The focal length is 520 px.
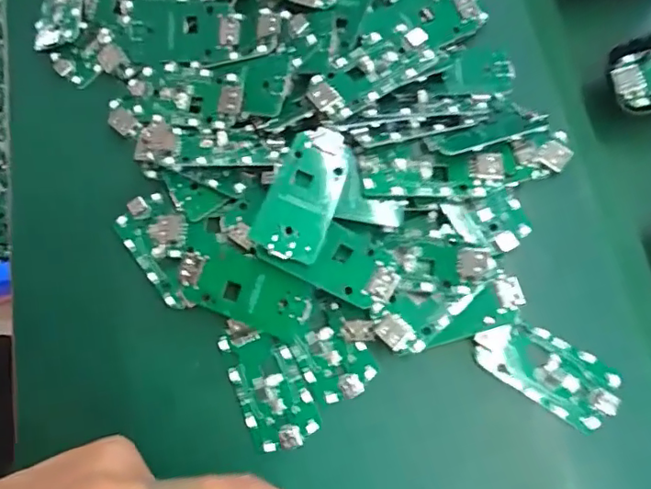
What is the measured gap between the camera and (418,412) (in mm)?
250

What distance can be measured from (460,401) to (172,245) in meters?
0.157

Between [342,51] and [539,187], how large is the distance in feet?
0.394

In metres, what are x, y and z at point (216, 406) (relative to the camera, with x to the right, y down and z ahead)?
(-0.051, 0.076, 0.243)

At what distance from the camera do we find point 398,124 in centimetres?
25.3

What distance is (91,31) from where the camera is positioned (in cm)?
28.9

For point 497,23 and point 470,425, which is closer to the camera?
point 470,425

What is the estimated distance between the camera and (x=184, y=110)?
26.8cm

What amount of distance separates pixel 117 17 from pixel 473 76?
196mm

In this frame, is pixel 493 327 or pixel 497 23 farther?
pixel 497 23

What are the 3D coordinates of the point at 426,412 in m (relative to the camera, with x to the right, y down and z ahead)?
(0.047, 0.079, 0.250)

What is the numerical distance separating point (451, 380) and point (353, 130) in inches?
4.99

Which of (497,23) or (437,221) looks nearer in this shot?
(437,221)

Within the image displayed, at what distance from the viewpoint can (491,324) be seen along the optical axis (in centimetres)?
24.6

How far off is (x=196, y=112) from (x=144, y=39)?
2.08 inches

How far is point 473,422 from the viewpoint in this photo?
0.252 m

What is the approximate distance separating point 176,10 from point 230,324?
165 millimetres

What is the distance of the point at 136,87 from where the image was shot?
0.276m

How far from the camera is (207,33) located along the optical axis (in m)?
0.265

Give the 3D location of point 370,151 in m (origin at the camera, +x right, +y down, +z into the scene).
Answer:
(0.021, -0.044, 0.250)

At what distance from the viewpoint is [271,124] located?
26.0 cm
